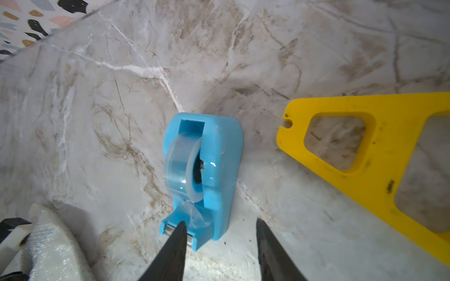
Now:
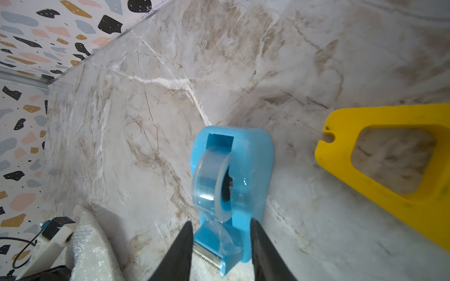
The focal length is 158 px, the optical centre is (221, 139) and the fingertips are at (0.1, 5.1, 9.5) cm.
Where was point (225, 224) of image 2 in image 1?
[197, 205]
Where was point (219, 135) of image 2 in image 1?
[191, 121]
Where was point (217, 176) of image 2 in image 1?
[188, 159]
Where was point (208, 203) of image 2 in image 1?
[179, 185]
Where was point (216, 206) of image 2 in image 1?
[188, 187]
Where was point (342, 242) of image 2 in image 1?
[297, 213]
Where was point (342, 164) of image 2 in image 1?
[297, 146]
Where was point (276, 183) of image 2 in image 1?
[245, 167]
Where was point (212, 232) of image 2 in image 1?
[184, 213]
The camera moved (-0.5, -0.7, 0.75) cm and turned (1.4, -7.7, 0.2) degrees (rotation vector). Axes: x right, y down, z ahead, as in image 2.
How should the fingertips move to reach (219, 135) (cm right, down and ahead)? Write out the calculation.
In image 1: (191, 121)
Lens distortion: small, but non-square pixels can throw off triangulation
Estimated depth ≈ 11.4 cm
Right of the camera = (x − centre x) × depth / focal length = (219 − 221) × 11.4 / 158 = -0.1 cm
Down from the camera = (y − centre y) × depth / focal length = (135 − 139) × 11.4 / 158 = -0.3 cm
Offset = (right, down, depth) − fingertips = (-0.1, -0.3, 11.4) − (0.1, 5.1, 9.5) = (-0.2, -5.4, 1.9) cm
Would the fingertips close on that exact spot? no
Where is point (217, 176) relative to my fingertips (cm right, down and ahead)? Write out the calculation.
In image 1: (188, 159)
Lens distortion: small
Without the rotation = (188, 159) rotated by (-1.4, 7.7, -0.2) degrees = (210, 163)
Disparity in y = 163 − 176 = -13 px
Pixels from centre = 163 − 139 = 24 px
Depth = (focal length × move down − pixels from centre × move ahead) / disparity = (158 × (-0.7) − 24 × 0.75) / (-13) = (-110.6 − 18) / (-13) = -128.6 / (-13) = 9.9 cm
Right of the camera = (x − centre x) × depth / focal length = (217 − 221) × 9.9 / 158 = -0.3 cm
Down from the camera = (y − centre y) × depth / focal length = (176 − 139) × 9.9 / 158 = 2.3 cm
Offset = (right, down, depth) − fingertips = (-0.3, 2.3, 9.9) − (0.1, 5.1, 9.5) = (-0.4, -2.8, 0.4) cm
Would the fingertips close on that exact spot? no
